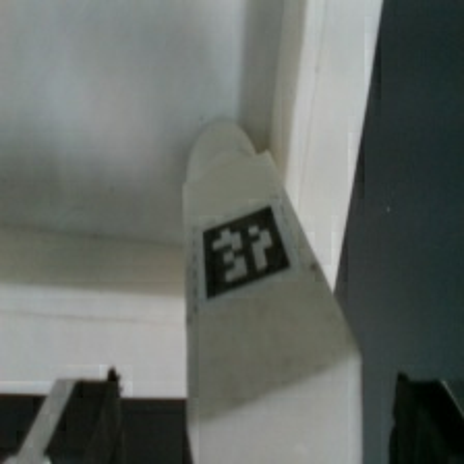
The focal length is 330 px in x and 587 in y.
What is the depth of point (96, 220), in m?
0.14
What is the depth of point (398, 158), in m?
0.16
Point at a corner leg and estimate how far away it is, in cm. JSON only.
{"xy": [259, 311], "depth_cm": 7.1}
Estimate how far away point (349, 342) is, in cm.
6.2
